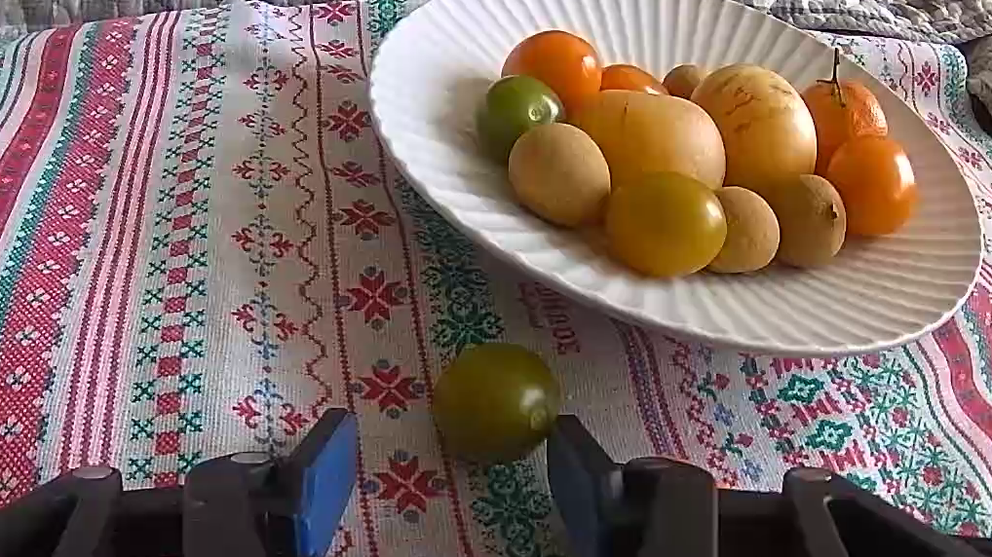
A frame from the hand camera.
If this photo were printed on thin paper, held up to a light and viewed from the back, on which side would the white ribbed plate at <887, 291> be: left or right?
Left

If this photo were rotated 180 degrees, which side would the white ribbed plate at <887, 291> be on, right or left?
Left

